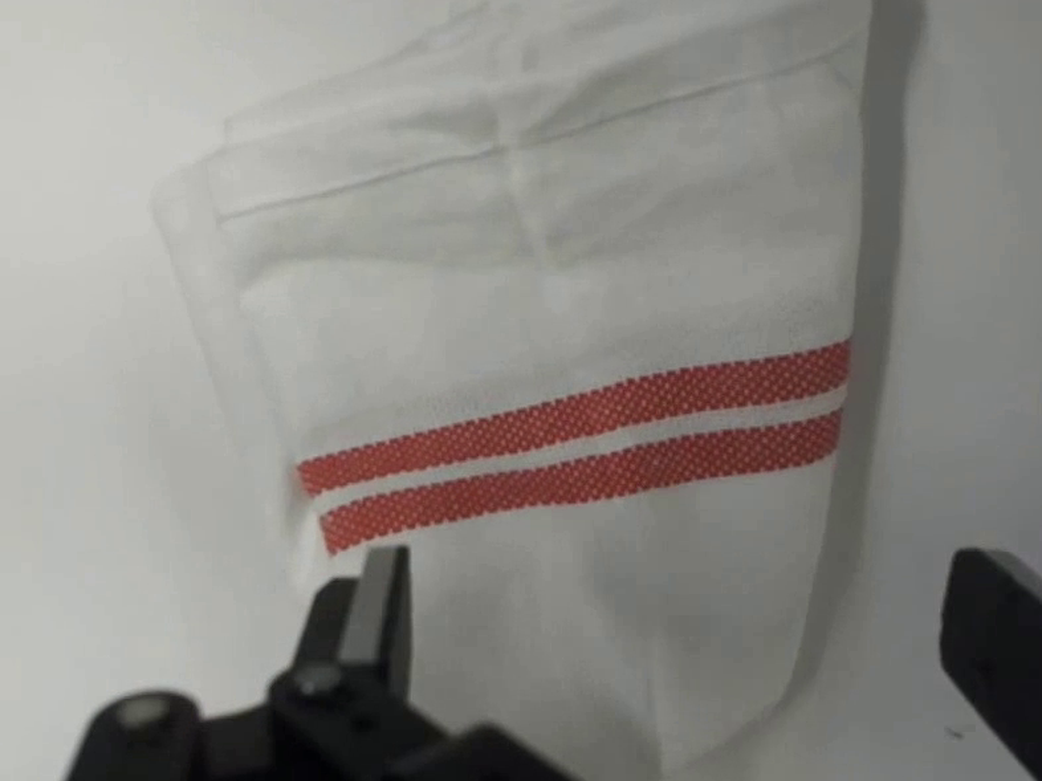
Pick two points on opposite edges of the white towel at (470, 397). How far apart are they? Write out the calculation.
True size ≈ 14.0 cm
Edges: (220, 397), (842, 397)
Size in pixels = 842 - 220 = 622 px
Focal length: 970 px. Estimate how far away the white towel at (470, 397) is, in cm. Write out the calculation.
Distance from the camera = focal length · true size / size in pixels = 970 · 14.0 / 622 = 21.8 cm
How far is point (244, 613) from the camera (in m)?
0.26
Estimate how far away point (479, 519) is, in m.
0.21
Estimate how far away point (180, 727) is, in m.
0.10
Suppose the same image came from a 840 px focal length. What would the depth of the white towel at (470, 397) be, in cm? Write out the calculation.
Distance from the camera = focal length · true size / size in pixels = 840 · 14.0 / 622 = 18.9 cm
